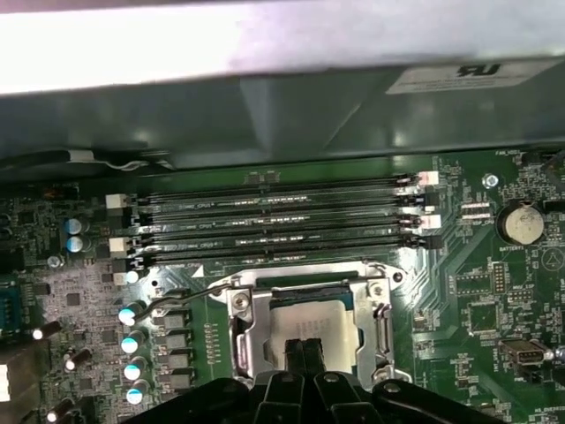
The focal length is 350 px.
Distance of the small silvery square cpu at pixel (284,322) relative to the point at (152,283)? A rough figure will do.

The point at (152,283) and the small silvery square cpu at pixel (284,322) sit about 7 centimeters from each other.

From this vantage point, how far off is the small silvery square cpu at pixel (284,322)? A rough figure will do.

The distance between the lens and the small silvery square cpu at pixel (284,322) is 17 centimeters.

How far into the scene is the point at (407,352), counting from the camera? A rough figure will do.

From where the picture was taken, the point at (407,352) is about 19 centimeters away.

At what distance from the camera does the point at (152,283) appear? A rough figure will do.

The distance from the camera to the point at (152,283) is 18 centimeters.

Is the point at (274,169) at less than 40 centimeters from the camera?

Yep.

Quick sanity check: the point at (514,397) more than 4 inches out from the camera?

Yep.

